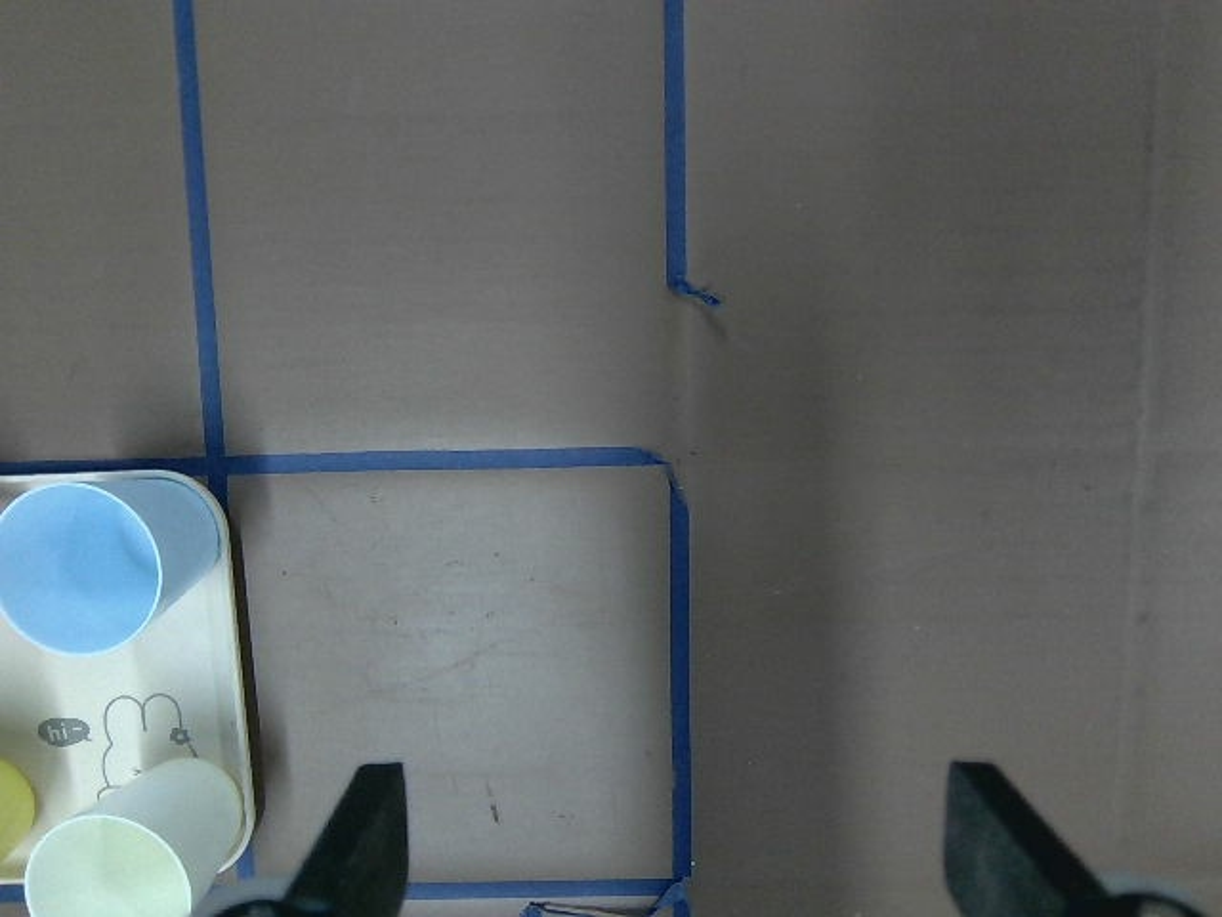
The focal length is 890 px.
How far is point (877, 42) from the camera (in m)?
0.435
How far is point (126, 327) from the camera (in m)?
0.453
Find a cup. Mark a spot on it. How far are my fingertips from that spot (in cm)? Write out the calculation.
Where the fingertips would meet: at (684, 779), depth ~ 16.0 cm
Cup: at (100, 554), depth ~ 44.7 cm
Ahead = object depth - fingertip depth = 44.7 - 16.0 = 28.7 cm
Right of the fingertips ~ -27.3 cm
Down from the fingertips ~ -1.1 cm
Total distance = sqrt(ahead**2 + right**2 + down**2) = sqrt(28.7**2 + (-27.3)**2 + (-1.1)**2) = 39.6 cm
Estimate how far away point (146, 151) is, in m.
0.442
